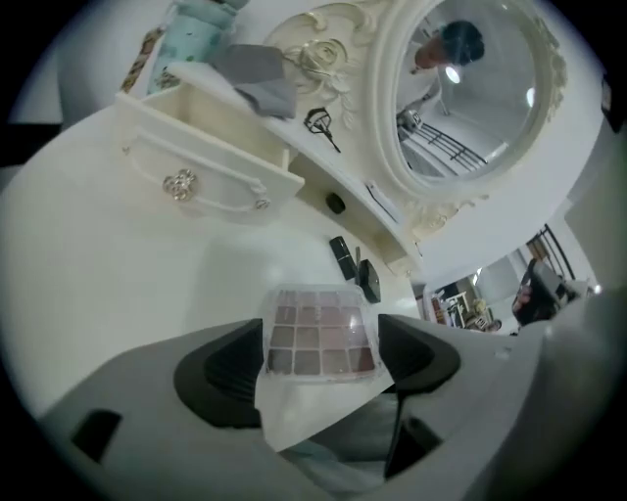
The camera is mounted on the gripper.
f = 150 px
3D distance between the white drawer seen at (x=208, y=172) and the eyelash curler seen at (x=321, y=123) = 18.0 cm
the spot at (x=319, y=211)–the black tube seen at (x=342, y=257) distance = 10.5 cm
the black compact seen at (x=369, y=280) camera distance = 24.8 cm
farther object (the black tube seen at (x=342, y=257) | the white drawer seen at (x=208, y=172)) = the black tube
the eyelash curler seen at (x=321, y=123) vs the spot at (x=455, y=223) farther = the spot at (x=455, y=223)
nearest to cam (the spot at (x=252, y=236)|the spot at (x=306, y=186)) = the spot at (x=252, y=236)
